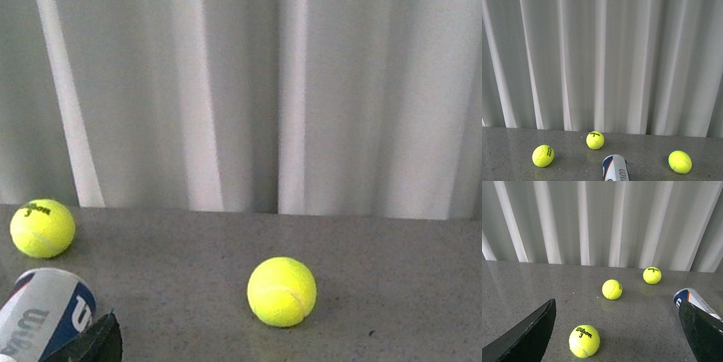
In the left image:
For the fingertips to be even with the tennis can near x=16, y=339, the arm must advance 213 millimetres.
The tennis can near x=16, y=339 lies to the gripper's left.
